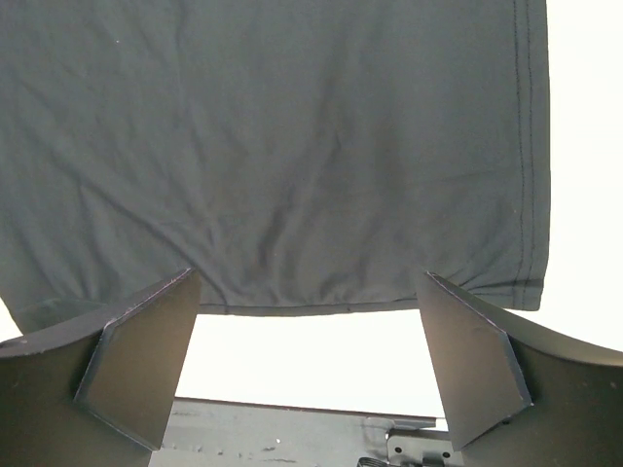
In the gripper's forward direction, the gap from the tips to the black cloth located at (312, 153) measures 6 inches.
